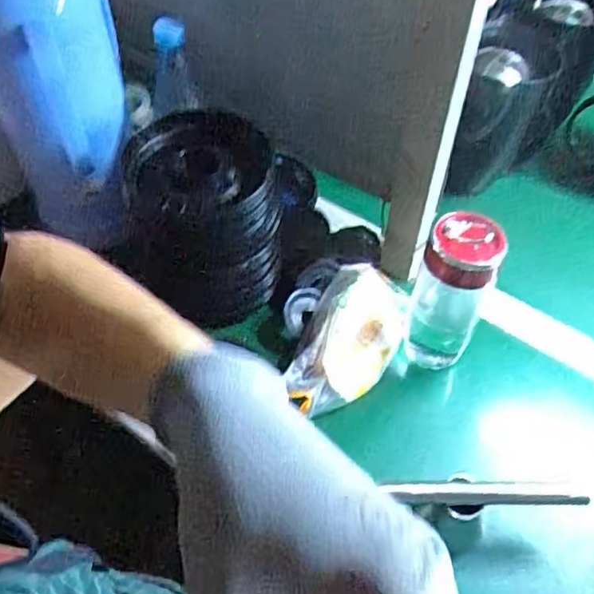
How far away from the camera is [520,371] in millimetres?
694

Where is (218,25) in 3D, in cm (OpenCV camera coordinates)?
(-6.5, -22.6, 51.9)

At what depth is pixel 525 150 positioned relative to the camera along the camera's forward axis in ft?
2.755

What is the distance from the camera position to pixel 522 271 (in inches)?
36.96

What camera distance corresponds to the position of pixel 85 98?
1.800ft

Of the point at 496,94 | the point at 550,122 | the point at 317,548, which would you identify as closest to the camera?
the point at 317,548

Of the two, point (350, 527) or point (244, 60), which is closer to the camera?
point (350, 527)

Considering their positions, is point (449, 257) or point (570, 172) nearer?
point (449, 257)

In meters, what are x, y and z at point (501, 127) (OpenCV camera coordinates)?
(0.263, -0.218, 0.801)

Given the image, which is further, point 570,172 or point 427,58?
point 570,172

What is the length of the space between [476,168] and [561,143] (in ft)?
0.424

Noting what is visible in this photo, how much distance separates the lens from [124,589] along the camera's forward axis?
478 millimetres

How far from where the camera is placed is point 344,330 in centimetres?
62.6

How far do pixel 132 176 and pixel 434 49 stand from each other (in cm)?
30.5

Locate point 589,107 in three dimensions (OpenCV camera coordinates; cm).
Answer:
(40.8, -26.5, 86.9)

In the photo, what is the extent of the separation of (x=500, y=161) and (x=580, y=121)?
0.460ft

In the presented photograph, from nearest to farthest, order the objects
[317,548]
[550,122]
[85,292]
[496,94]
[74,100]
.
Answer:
1. [317,548]
2. [85,292]
3. [74,100]
4. [496,94]
5. [550,122]

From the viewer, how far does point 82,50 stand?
1.726 ft

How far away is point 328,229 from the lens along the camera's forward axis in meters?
0.783

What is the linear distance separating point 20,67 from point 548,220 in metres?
0.711

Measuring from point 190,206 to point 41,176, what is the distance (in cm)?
20.5

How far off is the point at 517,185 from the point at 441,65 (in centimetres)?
31.1

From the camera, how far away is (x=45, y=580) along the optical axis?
45.2cm
